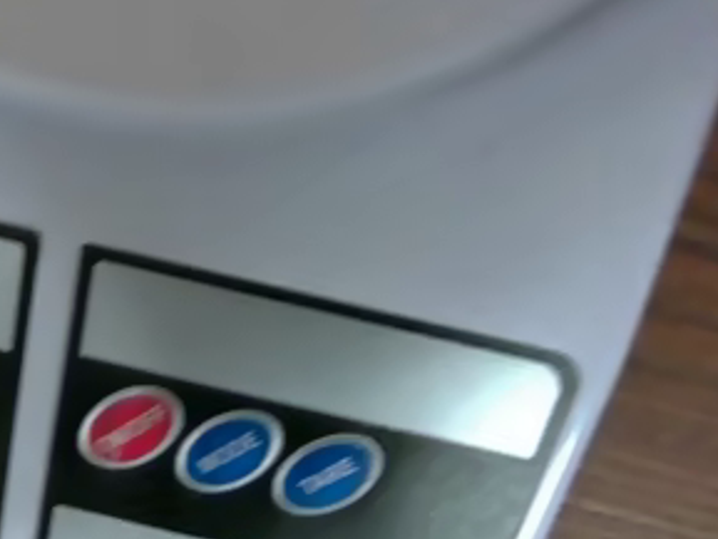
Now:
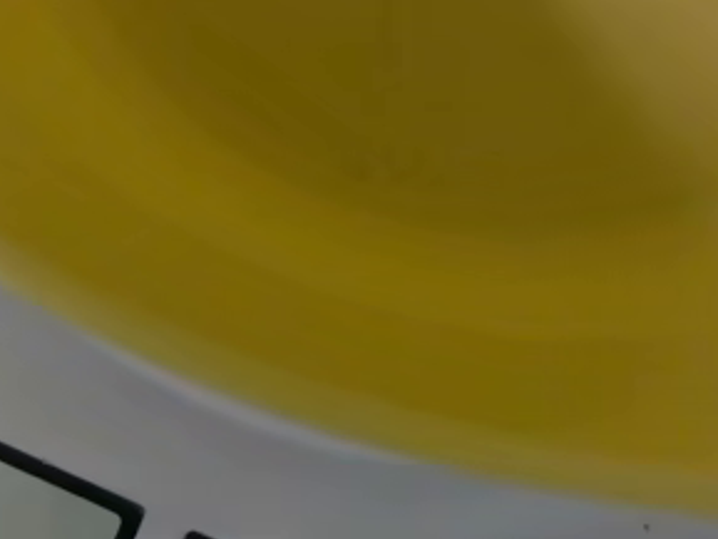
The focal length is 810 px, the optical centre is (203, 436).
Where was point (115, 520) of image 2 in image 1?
[18, 248]
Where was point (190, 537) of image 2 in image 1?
[85, 249]
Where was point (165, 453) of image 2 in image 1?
[44, 177]
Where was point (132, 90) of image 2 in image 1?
out of view
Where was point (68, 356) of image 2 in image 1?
out of view
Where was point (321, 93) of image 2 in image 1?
out of view
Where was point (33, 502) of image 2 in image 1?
out of view
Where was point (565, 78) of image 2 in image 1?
out of view
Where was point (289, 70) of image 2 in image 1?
out of view
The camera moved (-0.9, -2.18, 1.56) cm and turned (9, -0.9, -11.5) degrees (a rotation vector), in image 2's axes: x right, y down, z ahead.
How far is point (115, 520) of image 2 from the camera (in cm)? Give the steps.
Match in image 1: (18, 248)
Lens distortion: small
Without the rotation = (18, 248) rotated by (-9, 0.9, 11.5) degrees = (63, 347)
Parallax in y = 347 - 520 = -173 px
Pixels from centre = 347 - 436 = -89 px
Depth = (focal length * move down - pixels from centre * move ahead) / parallax = (810 * (-2.18) - (-89) * 1.56) / (-173) = (-1765.8 - (-138.84)) / (-173) = -1626.96 / (-173) = 9.4 cm
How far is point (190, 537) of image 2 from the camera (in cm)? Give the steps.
Match in image 1: (85, 249)
Lens distortion: small
Without the rotation = (85, 249) rotated by (-9, 0.9, 11.5) degrees = (127, 361)
Parallax in y = 361 - 537 = -176 px
Pixels from centre = 361 - 436 = -75 px
Depth = (focal length * move down - pixels from centre * move ahead) / parallax = (810 * (-2.18) - (-75) * 1.56) / (-176) = (-1765.8 - (-117)) / (-176) = -1648.8 / (-176) = 9.4 cm
